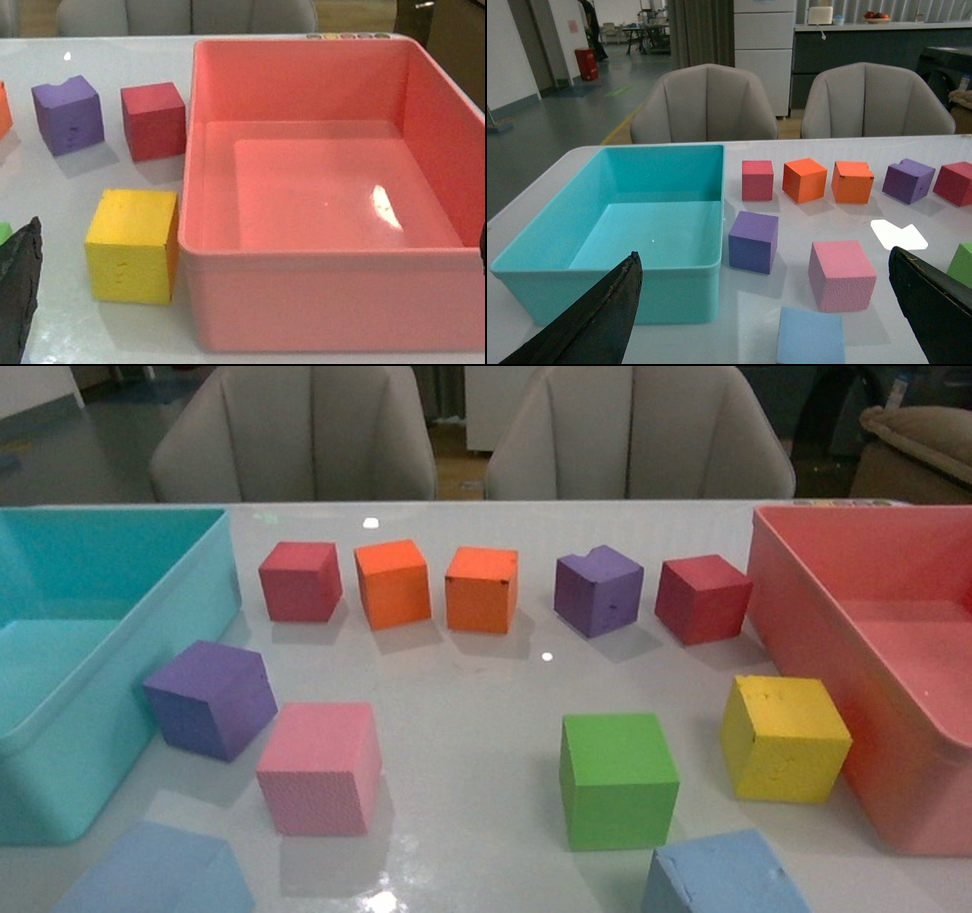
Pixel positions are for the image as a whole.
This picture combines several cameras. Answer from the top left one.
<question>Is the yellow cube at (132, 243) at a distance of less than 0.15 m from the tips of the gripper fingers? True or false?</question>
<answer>false</answer>
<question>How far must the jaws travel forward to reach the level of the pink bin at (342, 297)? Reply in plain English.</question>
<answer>0.153 m more.</answer>
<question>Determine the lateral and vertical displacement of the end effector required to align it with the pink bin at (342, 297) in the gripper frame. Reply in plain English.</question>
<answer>Shift 0.083 m right and 0.197 m down.</answer>
